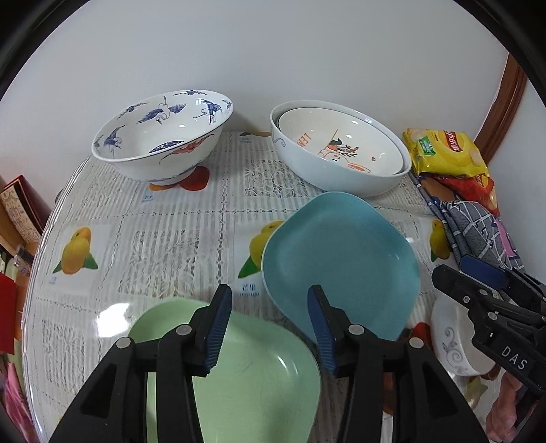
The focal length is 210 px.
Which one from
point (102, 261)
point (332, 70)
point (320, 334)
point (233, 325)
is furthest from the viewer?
point (332, 70)

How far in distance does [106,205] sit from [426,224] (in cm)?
44.1

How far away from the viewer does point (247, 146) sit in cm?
29.9

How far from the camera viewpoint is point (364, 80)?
260mm

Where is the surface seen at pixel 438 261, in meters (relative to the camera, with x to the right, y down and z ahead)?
(0.230, 0.033, 0.218)

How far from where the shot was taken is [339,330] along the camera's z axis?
7.4 centimetres

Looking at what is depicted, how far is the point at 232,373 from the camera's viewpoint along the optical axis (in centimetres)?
13.2

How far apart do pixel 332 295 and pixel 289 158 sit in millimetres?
147

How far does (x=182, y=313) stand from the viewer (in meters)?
0.138

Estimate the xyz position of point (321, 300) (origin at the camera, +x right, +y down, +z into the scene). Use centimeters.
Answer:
(2.5, 3.0, 9.5)

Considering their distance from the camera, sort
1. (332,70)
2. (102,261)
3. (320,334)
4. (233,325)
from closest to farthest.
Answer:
(320,334), (233,325), (102,261), (332,70)

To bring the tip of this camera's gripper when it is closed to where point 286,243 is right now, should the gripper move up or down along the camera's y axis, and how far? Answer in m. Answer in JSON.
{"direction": "up", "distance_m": 0.029}

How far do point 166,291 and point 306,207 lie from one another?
149mm

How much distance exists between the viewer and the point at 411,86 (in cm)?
25.6

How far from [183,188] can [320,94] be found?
0.266 m

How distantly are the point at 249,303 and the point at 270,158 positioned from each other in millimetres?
204

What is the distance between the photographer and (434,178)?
0.996 feet

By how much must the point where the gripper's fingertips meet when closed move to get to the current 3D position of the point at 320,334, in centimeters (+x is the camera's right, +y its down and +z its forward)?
(2.3, 0.8, -4.6)

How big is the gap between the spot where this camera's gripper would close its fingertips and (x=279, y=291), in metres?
0.034

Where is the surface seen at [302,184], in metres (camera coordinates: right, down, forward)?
(0.041, -0.067, 0.261)

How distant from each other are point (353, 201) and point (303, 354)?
0.499ft

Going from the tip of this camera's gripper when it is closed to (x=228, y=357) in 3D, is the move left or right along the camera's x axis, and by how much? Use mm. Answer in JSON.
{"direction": "left", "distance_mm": 30}

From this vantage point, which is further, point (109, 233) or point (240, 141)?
point (240, 141)

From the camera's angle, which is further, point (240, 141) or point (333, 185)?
point (240, 141)

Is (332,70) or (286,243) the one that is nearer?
(286,243)

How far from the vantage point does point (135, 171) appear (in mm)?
171

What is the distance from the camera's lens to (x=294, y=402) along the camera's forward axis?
0.383 ft
